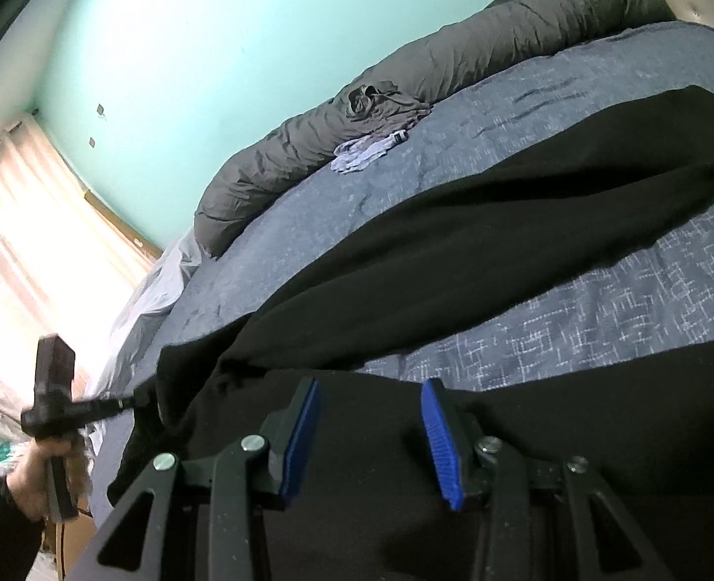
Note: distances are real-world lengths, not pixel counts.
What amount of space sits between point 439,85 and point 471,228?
605mm

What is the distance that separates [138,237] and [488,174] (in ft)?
7.287

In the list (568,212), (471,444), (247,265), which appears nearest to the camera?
(471,444)

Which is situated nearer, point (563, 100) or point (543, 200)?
point (543, 200)

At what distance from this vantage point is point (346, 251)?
27.4cm

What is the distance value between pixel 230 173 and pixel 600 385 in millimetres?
1071

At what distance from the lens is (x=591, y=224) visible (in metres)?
0.145

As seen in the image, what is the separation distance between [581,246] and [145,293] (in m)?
1.605

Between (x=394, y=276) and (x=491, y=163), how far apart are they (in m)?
0.193

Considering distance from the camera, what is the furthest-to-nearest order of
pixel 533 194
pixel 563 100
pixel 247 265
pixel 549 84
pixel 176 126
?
pixel 176 126 → pixel 247 265 → pixel 549 84 → pixel 563 100 → pixel 533 194

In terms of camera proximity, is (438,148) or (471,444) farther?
(438,148)

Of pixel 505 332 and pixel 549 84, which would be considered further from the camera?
pixel 549 84

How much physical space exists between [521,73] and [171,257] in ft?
5.099

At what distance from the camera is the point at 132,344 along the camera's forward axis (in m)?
0.889

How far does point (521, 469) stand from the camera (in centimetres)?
6.0

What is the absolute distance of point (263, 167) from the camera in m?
0.866

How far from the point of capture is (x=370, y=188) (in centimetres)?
47.4

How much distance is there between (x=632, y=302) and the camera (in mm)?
113

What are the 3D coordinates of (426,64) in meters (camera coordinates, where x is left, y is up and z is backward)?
(-0.163, 0.566, -0.592)

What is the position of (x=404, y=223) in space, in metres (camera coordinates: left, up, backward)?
(-0.040, 0.058, -0.253)

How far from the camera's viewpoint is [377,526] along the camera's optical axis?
110 millimetres

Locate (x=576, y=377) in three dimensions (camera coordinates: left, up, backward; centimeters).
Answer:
(-9.9, -3.8, -10.7)

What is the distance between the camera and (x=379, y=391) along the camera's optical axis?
0.176 m
